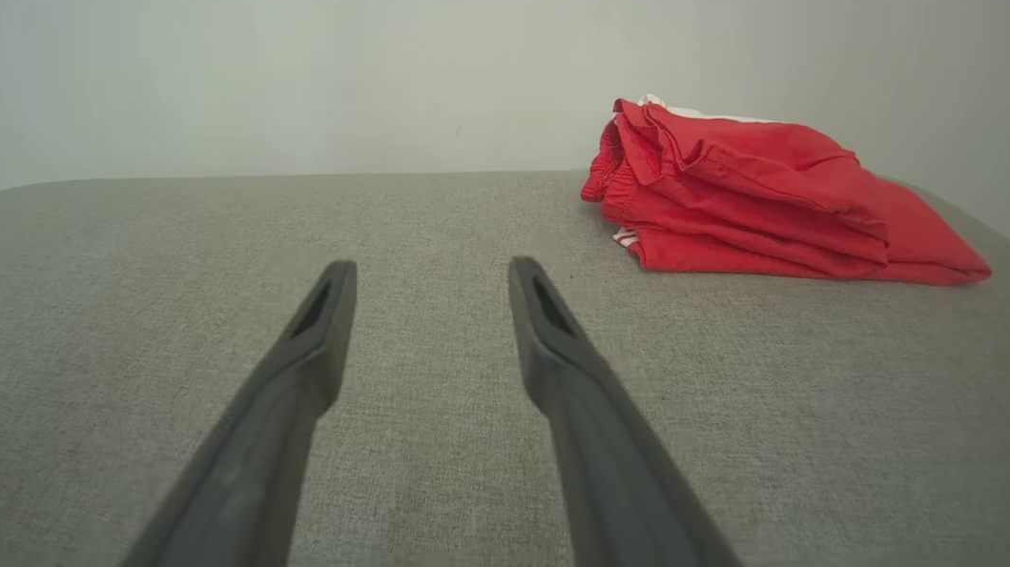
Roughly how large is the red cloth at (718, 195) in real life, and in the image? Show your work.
Actual size ≈ 21.6 cm
Endpoints: (589, 176), (952, 231)
Size in pixels = √((952 - 589)² + (231 - 176)²) = 367 px
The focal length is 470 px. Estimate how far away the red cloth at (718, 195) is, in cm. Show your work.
Depth = focal length · actual size / size in pixels = 470 · 21.6 / 367 = 27.7 cm
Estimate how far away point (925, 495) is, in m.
0.159
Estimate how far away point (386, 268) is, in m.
0.290
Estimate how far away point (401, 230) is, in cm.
33.2
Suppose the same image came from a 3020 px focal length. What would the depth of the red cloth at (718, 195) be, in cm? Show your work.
Depth = focal length · actual size / size in pixels = 3020 · 21.6 / 367 = 177.7 cm
